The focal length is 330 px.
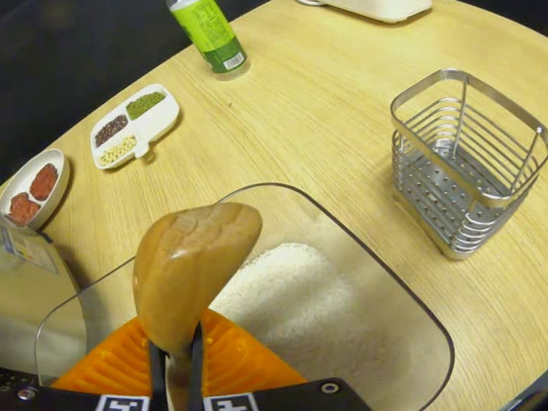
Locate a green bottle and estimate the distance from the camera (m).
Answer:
(205, 25), 0.344 m

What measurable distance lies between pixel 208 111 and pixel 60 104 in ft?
1.275

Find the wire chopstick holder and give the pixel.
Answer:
(463, 159)

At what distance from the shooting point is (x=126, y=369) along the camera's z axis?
0.283ft

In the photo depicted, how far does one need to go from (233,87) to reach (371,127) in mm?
223

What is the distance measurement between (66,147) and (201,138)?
1.113 feet

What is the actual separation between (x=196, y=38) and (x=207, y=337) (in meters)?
0.407

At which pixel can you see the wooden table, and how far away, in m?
[329, 94], 0.356 m

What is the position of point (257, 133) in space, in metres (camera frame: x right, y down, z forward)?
(-0.018, -0.094, 0.361)

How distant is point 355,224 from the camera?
261mm

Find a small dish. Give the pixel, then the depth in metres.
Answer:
[35,188], 0.445 metres

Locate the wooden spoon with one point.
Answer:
[196, 262]

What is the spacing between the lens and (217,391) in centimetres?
8.5

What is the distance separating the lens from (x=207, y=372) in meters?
0.094

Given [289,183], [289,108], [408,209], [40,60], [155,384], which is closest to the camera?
[155,384]

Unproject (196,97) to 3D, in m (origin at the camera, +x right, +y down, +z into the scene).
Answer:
(-0.112, -0.187, 0.448)

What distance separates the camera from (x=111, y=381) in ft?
0.255

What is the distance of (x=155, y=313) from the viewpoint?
95 mm

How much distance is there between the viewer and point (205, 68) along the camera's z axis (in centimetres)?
48.8

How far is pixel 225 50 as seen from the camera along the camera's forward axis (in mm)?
386

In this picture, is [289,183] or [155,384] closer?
[155,384]
